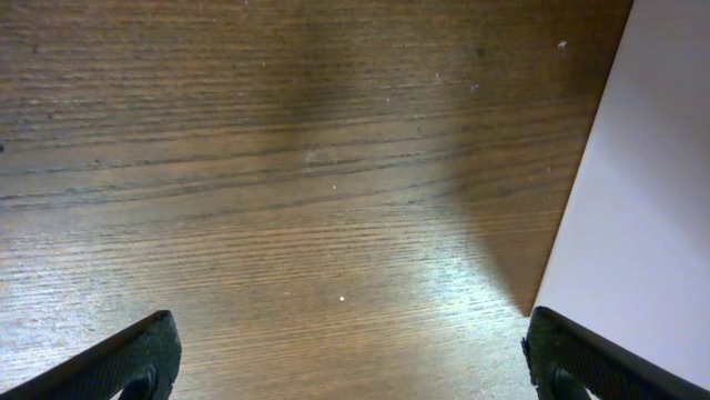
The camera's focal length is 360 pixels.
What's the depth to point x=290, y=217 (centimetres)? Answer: 13.8 centimeters
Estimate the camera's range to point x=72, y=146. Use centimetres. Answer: 11.2 centimeters
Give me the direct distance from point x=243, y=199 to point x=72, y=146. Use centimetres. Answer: 5.4 centimeters
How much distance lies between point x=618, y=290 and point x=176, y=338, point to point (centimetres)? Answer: 15.5 centimeters
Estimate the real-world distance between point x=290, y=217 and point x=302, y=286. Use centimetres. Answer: 3.3 centimeters
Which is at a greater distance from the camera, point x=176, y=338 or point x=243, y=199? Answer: Point x=243, y=199
